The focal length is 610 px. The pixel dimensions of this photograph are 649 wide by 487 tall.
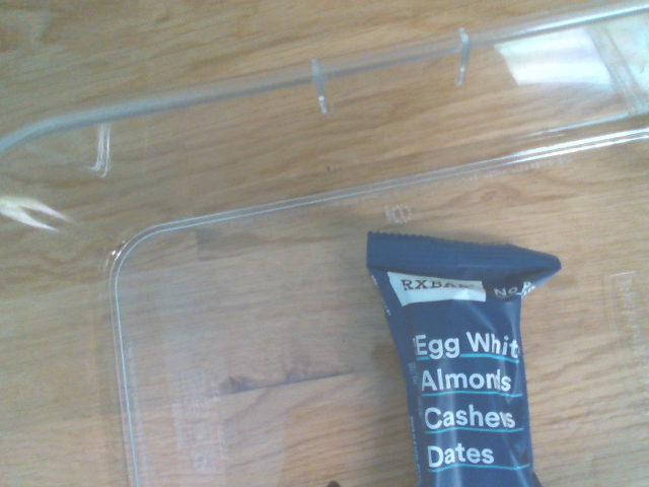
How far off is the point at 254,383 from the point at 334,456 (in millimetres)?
39

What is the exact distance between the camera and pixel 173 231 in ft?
0.786

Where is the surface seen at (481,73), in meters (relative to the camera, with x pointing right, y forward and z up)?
(0.060, 0.238, 0.063)

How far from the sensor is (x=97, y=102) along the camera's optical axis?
0.249 metres

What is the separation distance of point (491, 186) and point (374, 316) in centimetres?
6.5

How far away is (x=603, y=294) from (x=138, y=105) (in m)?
0.169

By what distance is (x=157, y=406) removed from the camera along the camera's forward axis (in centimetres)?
22.9

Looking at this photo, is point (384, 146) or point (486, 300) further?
point (384, 146)

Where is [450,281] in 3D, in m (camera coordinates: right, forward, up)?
(0.041, 0.200, -0.014)

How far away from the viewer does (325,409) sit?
0.223 metres

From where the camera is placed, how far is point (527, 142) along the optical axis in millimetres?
233

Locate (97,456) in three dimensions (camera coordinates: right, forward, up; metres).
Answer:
(-0.084, 0.229, -0.080)

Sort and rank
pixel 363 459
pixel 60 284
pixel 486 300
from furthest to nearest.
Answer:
pixel 60 284
pixel 363 459
pixel 486 300

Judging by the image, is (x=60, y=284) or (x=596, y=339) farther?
(x=60, y=284)

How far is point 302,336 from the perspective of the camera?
0.749ft

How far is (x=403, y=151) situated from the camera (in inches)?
9.31

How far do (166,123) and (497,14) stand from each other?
13.6 centimetres

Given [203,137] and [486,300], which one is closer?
[486,300]

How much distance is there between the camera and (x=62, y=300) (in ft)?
0.784

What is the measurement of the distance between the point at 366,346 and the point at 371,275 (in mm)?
31

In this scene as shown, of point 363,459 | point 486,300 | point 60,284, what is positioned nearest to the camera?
point 486,300

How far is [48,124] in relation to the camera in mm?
166

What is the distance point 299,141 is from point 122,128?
0.233 ft
